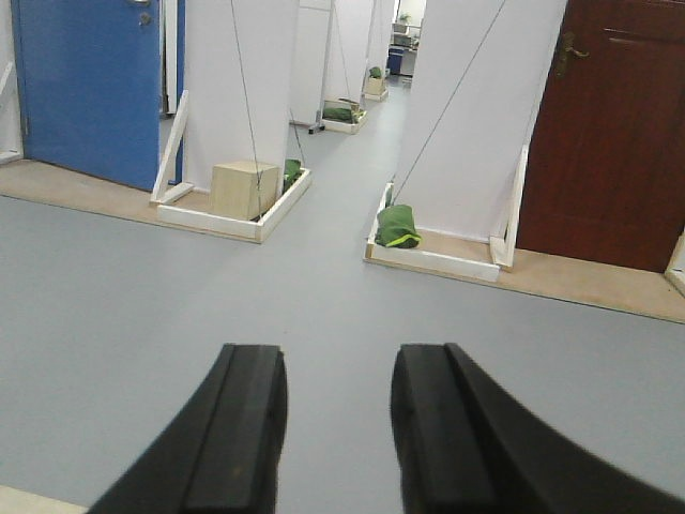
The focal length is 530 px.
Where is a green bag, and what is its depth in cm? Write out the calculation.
Location: (398, 227)
Opposite edges: (378, 227), (414, 227)
Apparent size = 414 - 378 = 36 px
True size ≈ 18.0 cm
Depth = focal length * true size / apparent size = 530 * 18.0 / 36 = 265.0 cm
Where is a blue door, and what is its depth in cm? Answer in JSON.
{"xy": [91, 86], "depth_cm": 300.0}
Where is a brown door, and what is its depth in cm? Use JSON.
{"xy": [621, 129], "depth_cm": 272.6}
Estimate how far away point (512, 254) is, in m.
2.71
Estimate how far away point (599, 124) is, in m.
2.73
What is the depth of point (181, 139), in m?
3.08
